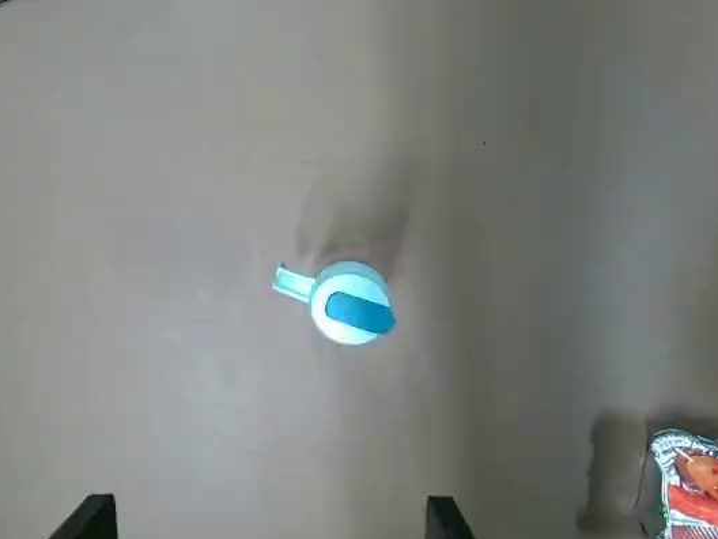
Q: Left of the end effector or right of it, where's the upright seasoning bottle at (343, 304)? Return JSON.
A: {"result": "right"}
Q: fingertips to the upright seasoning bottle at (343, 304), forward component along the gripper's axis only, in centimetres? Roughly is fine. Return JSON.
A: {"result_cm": 25}
